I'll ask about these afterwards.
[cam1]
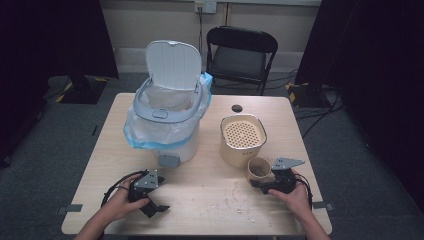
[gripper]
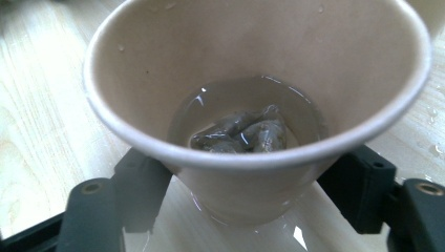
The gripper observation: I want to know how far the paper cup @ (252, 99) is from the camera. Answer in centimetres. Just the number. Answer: 10.6
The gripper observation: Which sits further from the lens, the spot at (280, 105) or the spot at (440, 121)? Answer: spot at (440, 121)
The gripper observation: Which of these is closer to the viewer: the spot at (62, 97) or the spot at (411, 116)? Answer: spot at (411, 116)
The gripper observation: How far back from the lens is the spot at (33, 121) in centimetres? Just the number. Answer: 15.7
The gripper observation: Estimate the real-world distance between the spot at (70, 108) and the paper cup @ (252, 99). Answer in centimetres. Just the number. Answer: 13.4
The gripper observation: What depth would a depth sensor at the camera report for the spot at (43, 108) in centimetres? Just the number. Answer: 16.4
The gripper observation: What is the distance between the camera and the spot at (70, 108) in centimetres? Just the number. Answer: 16.1
